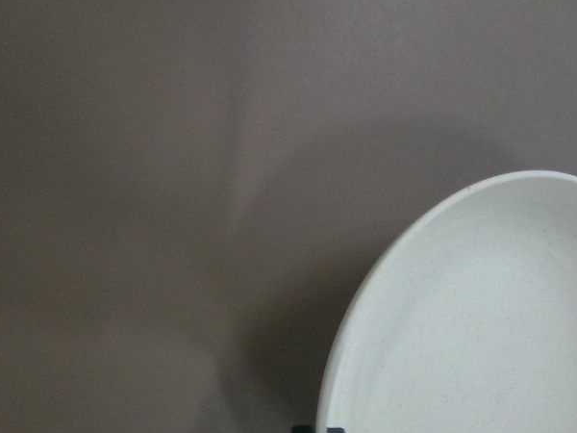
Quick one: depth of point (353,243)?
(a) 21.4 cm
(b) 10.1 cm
a
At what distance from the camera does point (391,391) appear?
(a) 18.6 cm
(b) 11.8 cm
a
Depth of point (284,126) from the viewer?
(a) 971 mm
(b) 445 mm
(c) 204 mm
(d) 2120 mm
c
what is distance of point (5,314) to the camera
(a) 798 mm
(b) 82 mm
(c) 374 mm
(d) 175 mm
d
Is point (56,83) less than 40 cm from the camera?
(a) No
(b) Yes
b
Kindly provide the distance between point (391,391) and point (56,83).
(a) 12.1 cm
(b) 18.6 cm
b
